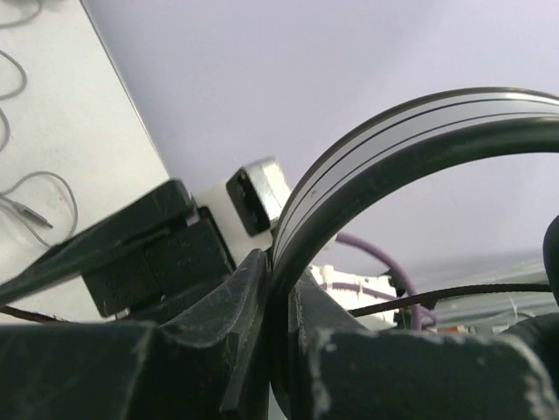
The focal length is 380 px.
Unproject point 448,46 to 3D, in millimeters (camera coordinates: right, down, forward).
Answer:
(295, -284, 647)

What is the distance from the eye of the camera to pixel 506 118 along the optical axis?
8.5cm

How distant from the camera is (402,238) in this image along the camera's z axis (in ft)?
2.90

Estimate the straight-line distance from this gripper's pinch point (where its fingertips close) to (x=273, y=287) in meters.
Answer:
0.05

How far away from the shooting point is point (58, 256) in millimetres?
217

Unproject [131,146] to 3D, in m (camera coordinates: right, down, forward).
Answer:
(-0.282, -0.121, 0.732)

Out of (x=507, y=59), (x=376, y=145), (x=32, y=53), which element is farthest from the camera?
(x=507, y=59)

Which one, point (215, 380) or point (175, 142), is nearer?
point (215, 380)

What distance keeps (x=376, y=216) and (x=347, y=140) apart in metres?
0.78

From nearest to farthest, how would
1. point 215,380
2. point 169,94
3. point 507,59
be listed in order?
point 215,380, point 507,59, point 169,94

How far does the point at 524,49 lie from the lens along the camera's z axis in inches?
24.54

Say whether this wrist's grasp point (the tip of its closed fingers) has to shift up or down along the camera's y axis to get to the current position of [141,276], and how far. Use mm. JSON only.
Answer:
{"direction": "down", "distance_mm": 25}

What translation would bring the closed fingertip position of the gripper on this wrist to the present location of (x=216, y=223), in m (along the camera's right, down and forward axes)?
(-0.043, -0.010, 0.109)

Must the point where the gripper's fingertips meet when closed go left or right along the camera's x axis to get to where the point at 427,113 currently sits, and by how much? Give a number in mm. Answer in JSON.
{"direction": "right", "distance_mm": 40}

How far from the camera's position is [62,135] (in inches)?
23.51

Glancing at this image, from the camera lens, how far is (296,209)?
0.370 feet

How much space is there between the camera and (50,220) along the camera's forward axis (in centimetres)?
54.2

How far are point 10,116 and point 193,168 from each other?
375mm

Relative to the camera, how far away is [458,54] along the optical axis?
2.128 feet

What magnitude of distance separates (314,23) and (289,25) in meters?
0.05

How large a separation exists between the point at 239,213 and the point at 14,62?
51.2cm

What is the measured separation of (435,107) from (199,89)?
74.3 cm

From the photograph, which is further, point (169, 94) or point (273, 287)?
point (169, 94)

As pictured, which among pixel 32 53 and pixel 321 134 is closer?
pixel 32 53

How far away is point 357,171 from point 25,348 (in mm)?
79

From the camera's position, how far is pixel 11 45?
55.6 cm

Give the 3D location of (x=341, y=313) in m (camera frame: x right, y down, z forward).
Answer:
(0.014, 0.023, 0.084)
